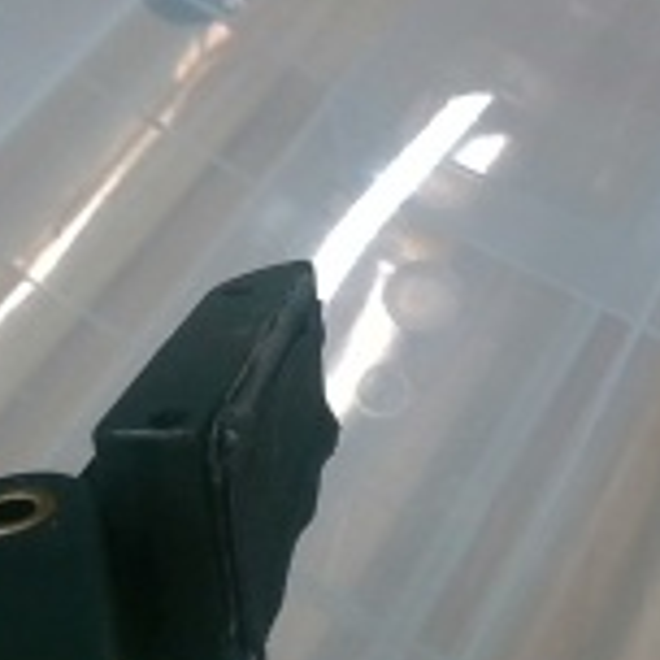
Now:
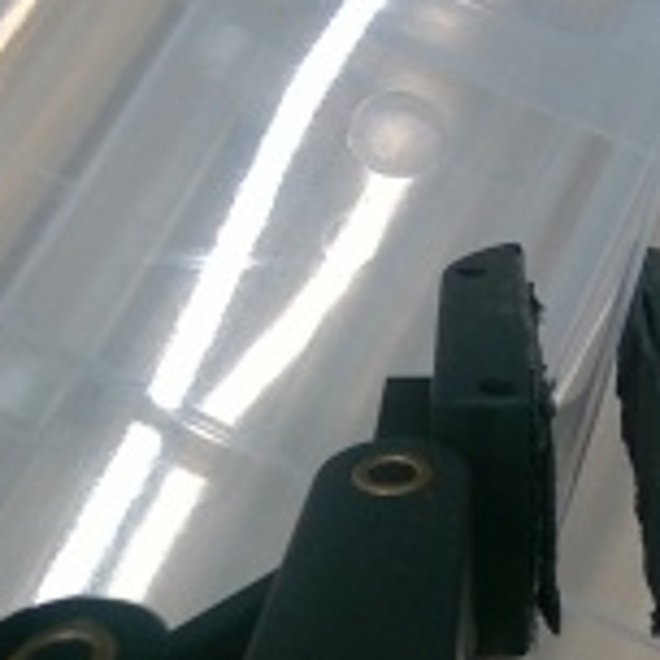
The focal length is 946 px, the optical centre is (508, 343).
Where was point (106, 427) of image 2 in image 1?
hidden
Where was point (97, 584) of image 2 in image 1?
out of view
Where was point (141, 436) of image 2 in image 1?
hidden
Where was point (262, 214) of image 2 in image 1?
hidden
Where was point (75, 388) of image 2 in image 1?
hidden
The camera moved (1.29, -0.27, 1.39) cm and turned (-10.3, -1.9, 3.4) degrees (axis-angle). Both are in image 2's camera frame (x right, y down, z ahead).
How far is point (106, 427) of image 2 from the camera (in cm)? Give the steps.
Same point in image 1: hidden, so can't triangulate
Estimated depth ≈ 28.3 cm
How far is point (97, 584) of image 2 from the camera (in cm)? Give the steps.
Same point in image 1: out of view, so can't triangulate
Estimated depth ≈ 27.2 cm
